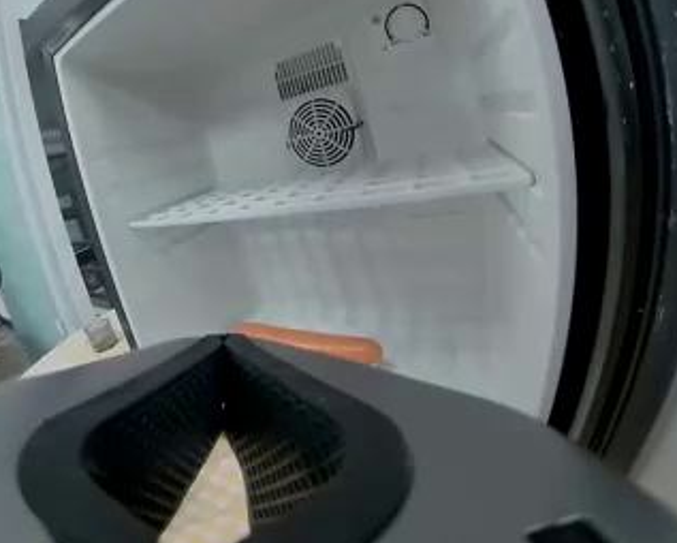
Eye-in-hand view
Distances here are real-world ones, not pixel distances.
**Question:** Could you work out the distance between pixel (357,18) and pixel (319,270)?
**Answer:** 28.7 centimetres

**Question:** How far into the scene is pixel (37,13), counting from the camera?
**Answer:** 77.2 centimetres

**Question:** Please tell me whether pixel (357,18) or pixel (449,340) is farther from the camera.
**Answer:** pixel (449,340)

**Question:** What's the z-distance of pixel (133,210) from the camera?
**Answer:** 27.6 centimetres

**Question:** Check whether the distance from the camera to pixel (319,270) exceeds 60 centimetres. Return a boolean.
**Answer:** false

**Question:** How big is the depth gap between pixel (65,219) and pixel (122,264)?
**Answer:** 101.2 centimetres

